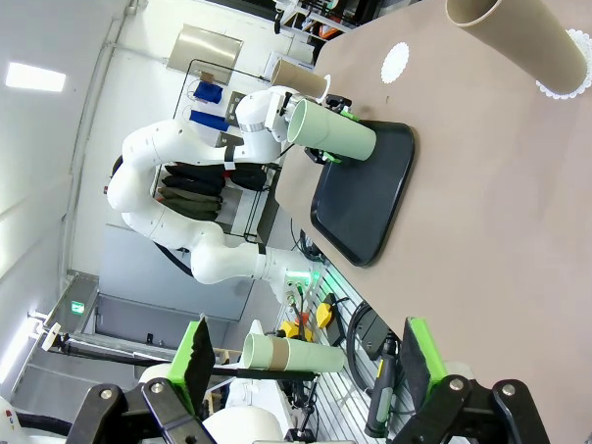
point (109,330) depth (from camera): 4.59 m
point (165,219) z distance from camera: 1.00 m
d(point (335,383), point (23,216)): 3.22 m
